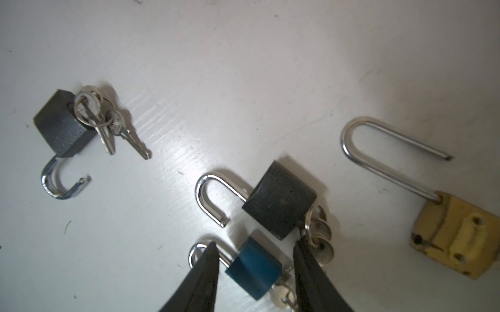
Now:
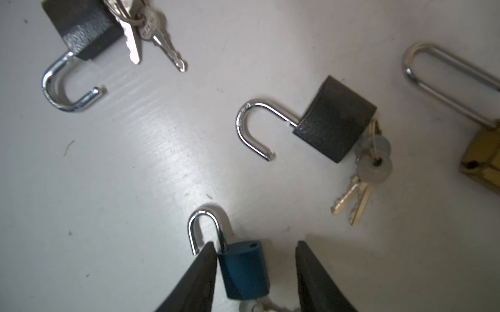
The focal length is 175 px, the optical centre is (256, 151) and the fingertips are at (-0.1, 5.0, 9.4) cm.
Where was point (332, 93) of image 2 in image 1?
[274, 181]
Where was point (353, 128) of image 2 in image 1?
[293, 214]
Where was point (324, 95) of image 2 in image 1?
[266, 181]
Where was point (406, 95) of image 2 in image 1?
[350, 168]
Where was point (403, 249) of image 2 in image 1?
out of view
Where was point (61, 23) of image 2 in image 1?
[48, 135]
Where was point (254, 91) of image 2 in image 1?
[209, 168]
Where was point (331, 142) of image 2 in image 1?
[274, 223]
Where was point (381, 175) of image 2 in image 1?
[324, 257]
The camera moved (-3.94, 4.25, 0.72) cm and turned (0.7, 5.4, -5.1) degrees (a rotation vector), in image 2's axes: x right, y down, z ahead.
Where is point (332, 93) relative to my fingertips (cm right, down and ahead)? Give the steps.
In image 1: (274, 181)
Lens distortion: small
With the camera's turn undone = (274, 181) rotated by (-0.7, -5.4, 5.1) degrees = (255, 184)
Disparity in y = 184 - 93 = 91 px
Pixels from centre = 184 - 151 = 33 px
Depth = (focal length * move down - pixels from centre * move ahead) / disparity = (175 * 4.25 - 33 * 0.72) / 91 = (743.75 - 23.76) / 91 = 719.99 / 91 = 7.9 cm
Right of the camera = (x - centre x) * depth / focal length = (332 - 256) * 7.9 / 175 = 3.4 cm
Down from the camera = (y - centre y) * depth / focal length = (93 - 151) * 7.9 / 175 = -2.6 cm
From the fingertips = (right, down, depth) - fingertips = (3.4, -2.6, 7.9) - (-0.1, 5.0, 9.4) = (3.5, -7.6, -1.5) cm
If I closed now, would that point be between the fingertips? no
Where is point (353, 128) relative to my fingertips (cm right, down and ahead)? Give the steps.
In image 1: (293, 214)
Lens distortion: small
With the camera's turn undone = (293, 214) rotated by (-0.7, -5.4, 5.1) degrees = (270, 218)
Disparity in y = 218 - 128 = 90 px
Pixels from centre = 218 - 151 = 67 px
Depth = (focal length * move down - pixels from centre * move ahead) / disparity = (175 * 4.25 - 67 * 0.72) / 90 = (743.75 - 48.24) / 90 = 695.51 / 90 = 7.7 cm
Right of the camera = (x - centre x) * depth / focal length = (353 - 256) * 7.7 / 175 = 4.3 cm
Down from the camera = (y - centre y) * depth / focal length = (128 - 151) * 7.7 / 175 = -1.0 cm
From the fingertips = (right, down, depth) - fingertips = (4.3, -1.0, 7.7) - (-0.1, 5.0, 9.4) = (4.4, -6.0, -1.7) cm
If I closed now, would that point be between the fingertips? no
